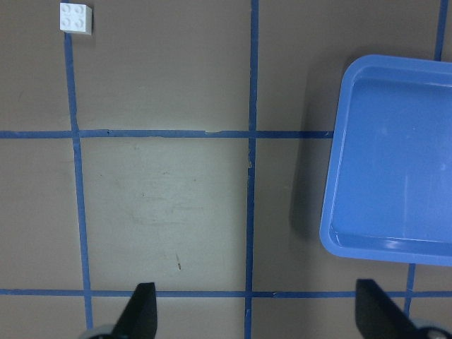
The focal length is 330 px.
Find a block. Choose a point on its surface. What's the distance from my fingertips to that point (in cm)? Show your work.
Where the fingertips would meet: pixel (253, 288), depth ≈ 16.0 cm
Block: pixel (75, 15), depth ≈ 40.1 cm
Forward = object depth - fingertip depth = 40.1 - 16.0 = 24.1 cm
Right of the fingertips ≈ -19.9 cm
Down from the fingertips ≈ -24.8 cm
Total distance = sqrt(forward^2 + right^2 + down^2) = sqrt(24.1^2 + (-19.9)^2 + (-24.8)^2) = 39.9 cm
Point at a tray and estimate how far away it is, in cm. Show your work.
Location: (386, 211)
Edge pixels: (384, 260), (401, 58)
Size in pixels = sqrt((401 - 384)^2 + (260 - 58)^2) = 203 px
Actual size ≈ 26.3 cm
Depth = focal length * actual size / size in pixels = 330 * 26.3 / 203 = 42.8 cm
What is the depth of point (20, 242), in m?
0.475
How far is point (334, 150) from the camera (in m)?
0.418
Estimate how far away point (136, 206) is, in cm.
46.5
